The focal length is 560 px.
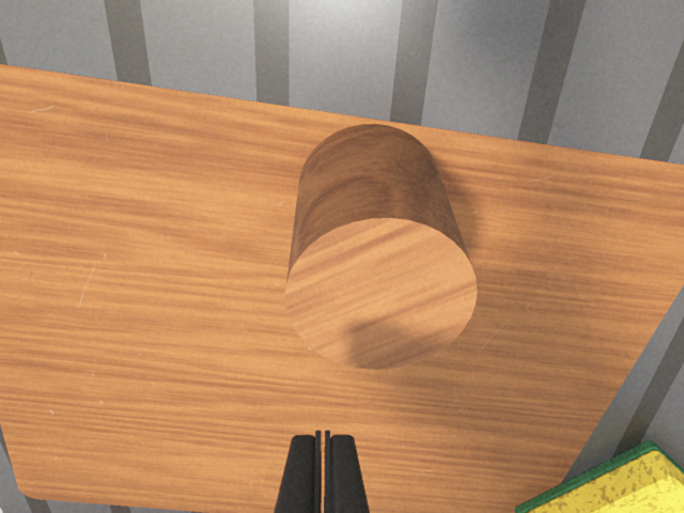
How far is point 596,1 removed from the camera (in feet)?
0.631

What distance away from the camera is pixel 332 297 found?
17.1cm

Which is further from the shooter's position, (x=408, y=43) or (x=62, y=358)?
(x=62, y=358)

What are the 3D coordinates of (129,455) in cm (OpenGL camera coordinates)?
(-12.4, -11.7, -32.7)

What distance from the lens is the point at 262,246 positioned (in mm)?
247

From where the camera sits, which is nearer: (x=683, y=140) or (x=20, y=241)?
(x=683, y=140)

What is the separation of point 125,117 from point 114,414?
0.173 metres

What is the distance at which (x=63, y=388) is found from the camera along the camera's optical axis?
29.5cm

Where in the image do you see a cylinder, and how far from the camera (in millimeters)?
(376, 252), 162 millimeters

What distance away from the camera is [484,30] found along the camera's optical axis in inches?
7.77

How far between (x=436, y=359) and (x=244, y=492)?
157mm

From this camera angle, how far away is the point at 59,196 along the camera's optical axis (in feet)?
0.761

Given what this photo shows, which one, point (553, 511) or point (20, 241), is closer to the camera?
point (20, 241)

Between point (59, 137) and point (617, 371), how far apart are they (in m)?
0.285

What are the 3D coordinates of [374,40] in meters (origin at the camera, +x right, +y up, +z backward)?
(0.012, 0.077, -0.199)

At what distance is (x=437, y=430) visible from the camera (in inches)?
12.47

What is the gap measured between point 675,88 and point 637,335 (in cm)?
12.5

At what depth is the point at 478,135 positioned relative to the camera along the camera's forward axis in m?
0.219
